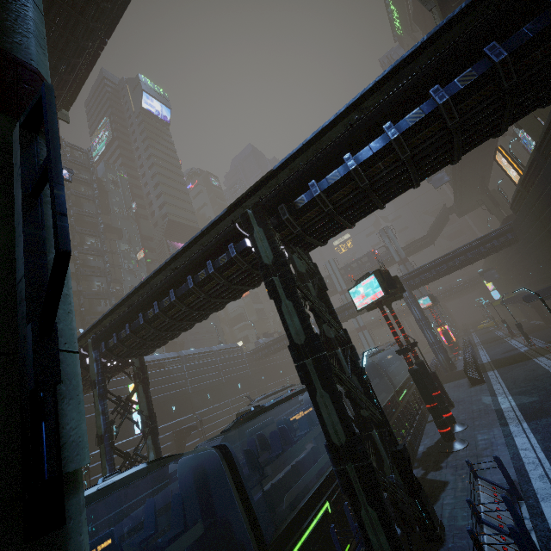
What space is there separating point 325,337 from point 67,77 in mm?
23351

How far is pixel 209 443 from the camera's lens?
111 ft

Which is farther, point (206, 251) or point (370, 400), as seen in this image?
point (206, 251)

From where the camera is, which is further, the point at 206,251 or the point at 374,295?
the point at 374,295

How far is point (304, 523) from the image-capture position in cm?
847

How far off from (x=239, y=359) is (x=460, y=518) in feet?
125

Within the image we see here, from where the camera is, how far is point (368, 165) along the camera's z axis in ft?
27.8

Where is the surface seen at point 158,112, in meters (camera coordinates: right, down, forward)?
(-32.47, -45.41, 76.69)

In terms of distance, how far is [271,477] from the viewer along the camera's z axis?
448 inches

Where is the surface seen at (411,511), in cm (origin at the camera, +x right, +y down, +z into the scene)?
(410, 710, 828)

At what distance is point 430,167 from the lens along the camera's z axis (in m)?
9.03

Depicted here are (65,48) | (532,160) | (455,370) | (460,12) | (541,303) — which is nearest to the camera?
(460,12)

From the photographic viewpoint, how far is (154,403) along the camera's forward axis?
30797mm

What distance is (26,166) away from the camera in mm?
2535

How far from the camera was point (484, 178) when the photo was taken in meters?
42.9

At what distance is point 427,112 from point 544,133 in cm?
1552

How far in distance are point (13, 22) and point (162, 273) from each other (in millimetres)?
10080

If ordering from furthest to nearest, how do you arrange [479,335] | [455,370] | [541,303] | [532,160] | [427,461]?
[479,335] → [541,303] → [455,370] → [532,160] → [427,461]

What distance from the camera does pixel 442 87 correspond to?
7555 mm

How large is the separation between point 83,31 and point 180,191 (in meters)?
53.2

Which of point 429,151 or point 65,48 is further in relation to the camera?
point 65,48

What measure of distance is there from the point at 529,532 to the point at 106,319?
18.5 m

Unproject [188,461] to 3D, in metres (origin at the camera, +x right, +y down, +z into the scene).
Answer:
(-2.66, 5.68, 8.39)
